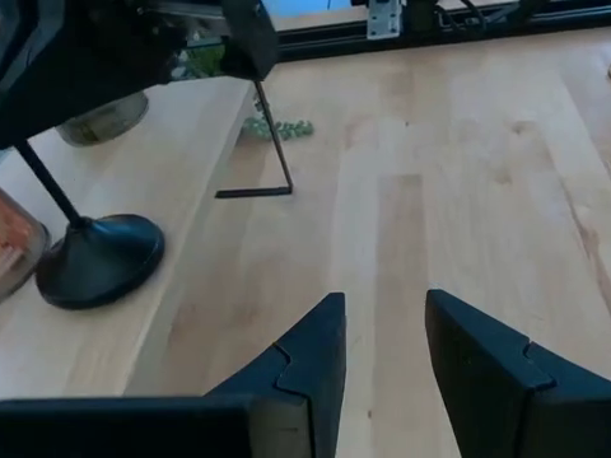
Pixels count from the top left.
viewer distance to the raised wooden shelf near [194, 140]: 321 mm.
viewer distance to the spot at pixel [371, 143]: 506 mm.
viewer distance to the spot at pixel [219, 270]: 427 mm.
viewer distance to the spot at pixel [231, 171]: 527 mm.
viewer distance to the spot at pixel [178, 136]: 329 mm.
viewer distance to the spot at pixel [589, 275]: 331 mm.
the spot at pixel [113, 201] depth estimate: 293 mm.
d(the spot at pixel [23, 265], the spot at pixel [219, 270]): 190 mm.
